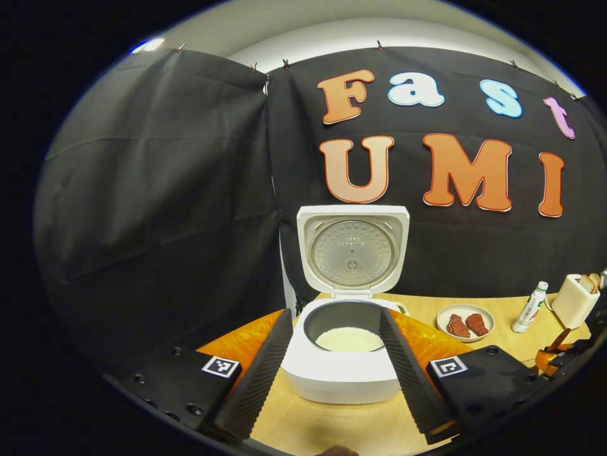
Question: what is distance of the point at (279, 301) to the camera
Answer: 116.9 centimeters

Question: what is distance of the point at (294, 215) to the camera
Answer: 107.0 centimeters

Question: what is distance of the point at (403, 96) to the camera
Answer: 60.6 centimeters

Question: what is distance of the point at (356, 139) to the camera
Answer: 77.3 centimeters

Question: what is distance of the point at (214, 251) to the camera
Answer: 76.3 centimeters

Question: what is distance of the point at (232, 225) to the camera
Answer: 85.1 centimeters

